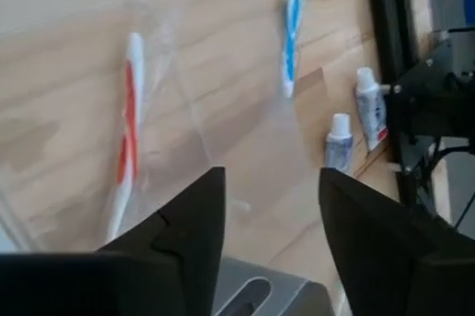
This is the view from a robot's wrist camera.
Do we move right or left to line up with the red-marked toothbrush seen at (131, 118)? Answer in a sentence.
With the gripper as reference, the red-marked toothbrush seen at (131, 118) sits to the left.
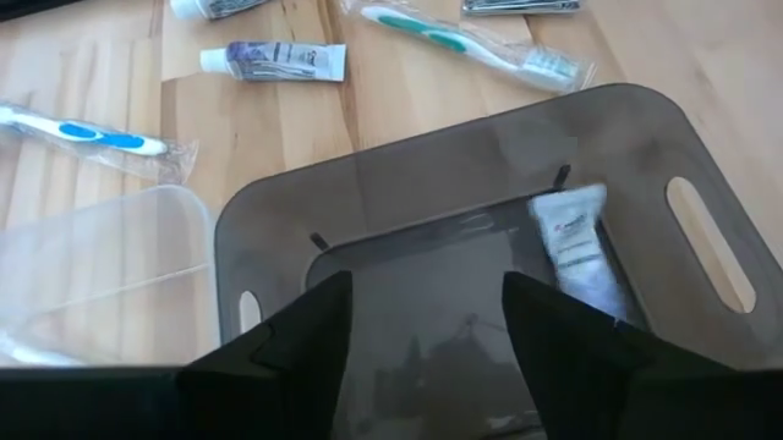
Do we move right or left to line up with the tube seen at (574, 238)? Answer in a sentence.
With the gripper as reference, the tube seen at (574, 238) sits to the right.
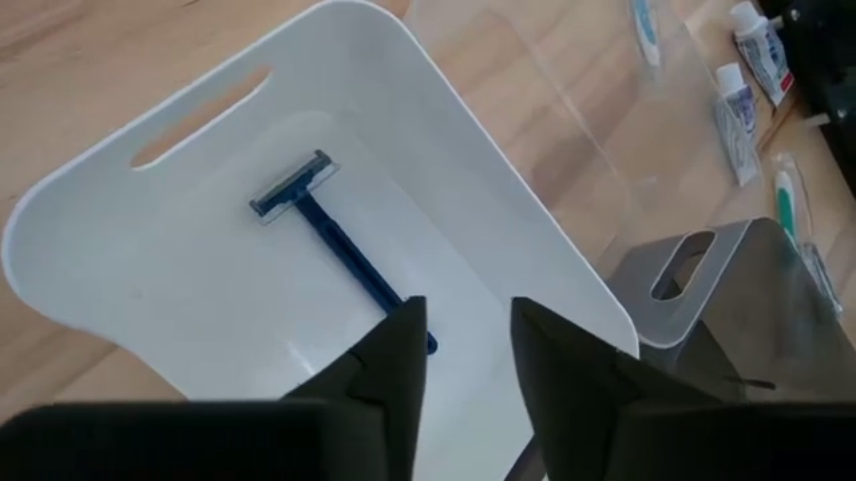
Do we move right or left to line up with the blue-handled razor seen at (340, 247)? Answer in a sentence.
With the gripper as reference, the blue-handled razor seen at (340, 247) sits to the left.
